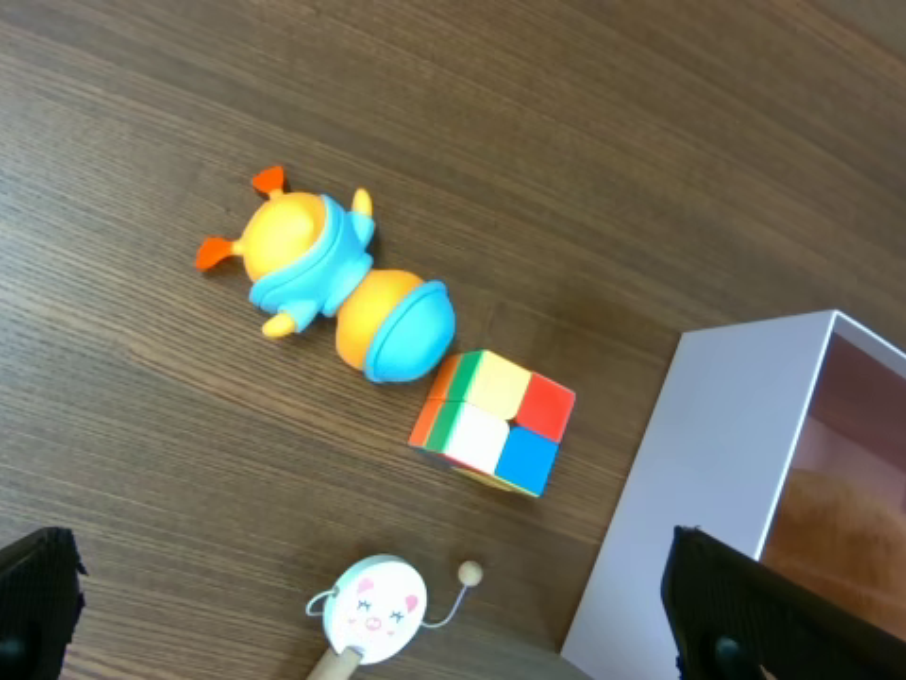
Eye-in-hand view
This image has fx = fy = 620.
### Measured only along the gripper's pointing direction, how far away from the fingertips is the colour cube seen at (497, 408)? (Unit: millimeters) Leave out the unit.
155

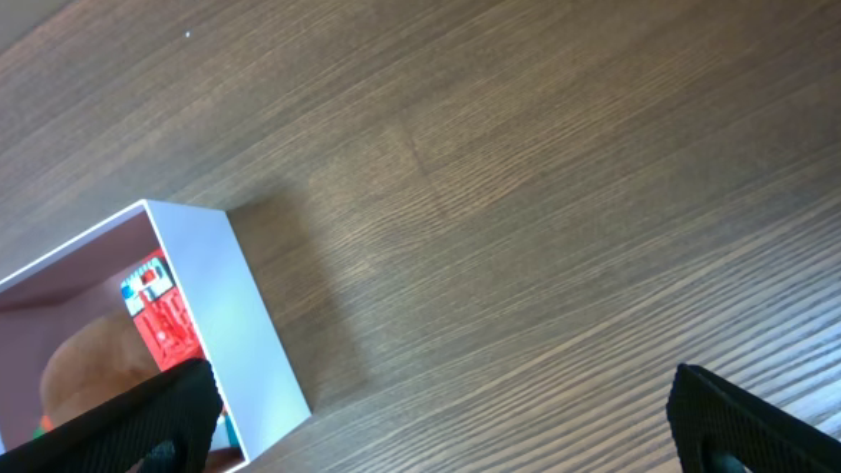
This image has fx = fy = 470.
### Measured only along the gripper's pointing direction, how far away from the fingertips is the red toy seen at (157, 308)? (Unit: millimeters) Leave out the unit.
201

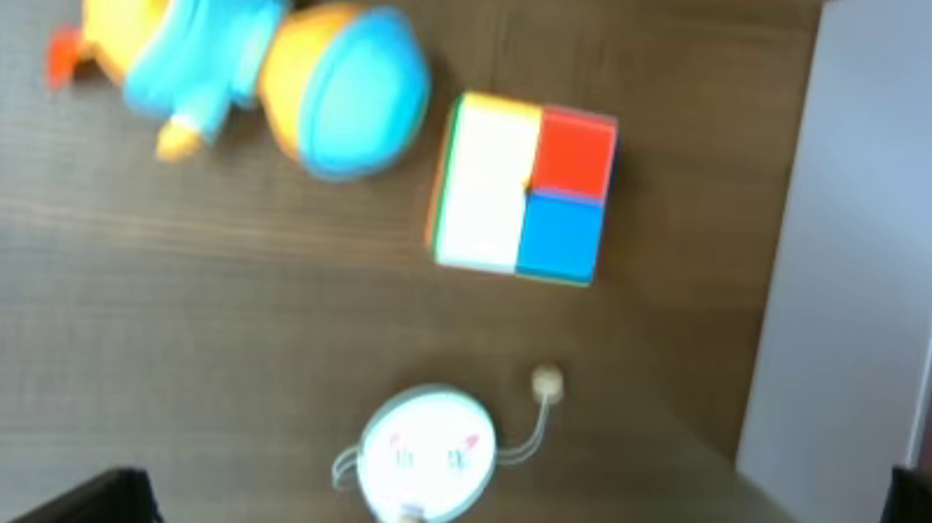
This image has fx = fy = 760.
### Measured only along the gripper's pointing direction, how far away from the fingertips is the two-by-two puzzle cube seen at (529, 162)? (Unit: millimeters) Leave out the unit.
147

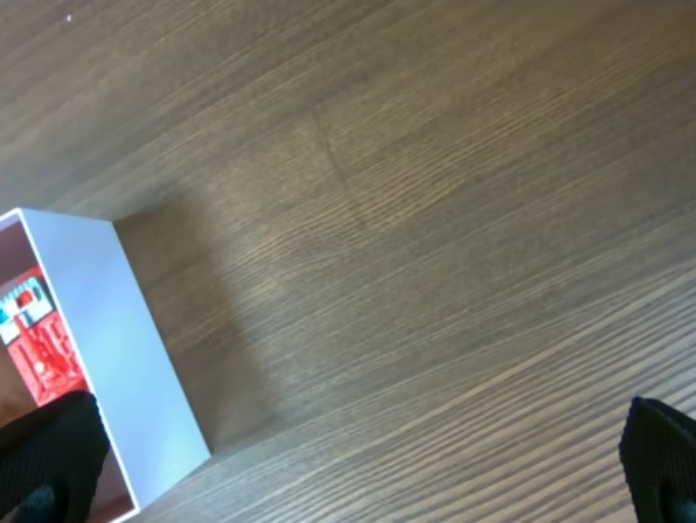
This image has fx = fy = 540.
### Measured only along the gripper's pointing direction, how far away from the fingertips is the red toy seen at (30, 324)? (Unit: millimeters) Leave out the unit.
204

